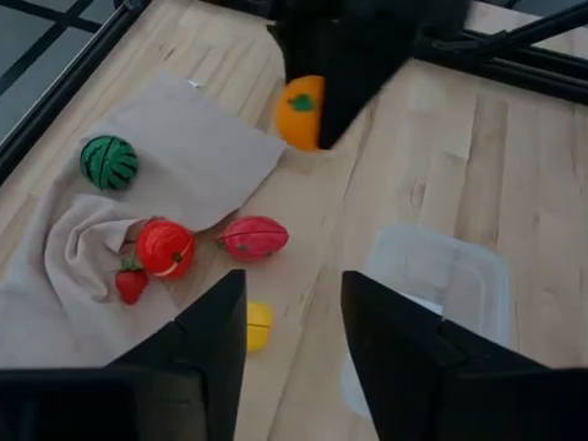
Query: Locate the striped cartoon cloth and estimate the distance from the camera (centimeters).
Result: I don't see a striped cartoon cloth.
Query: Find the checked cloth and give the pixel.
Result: I can't see the checked cloth here.
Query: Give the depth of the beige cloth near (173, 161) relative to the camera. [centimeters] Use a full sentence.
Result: The beige cloth near (173, 161) lies at roughly 47.4 centimeters from the camera.
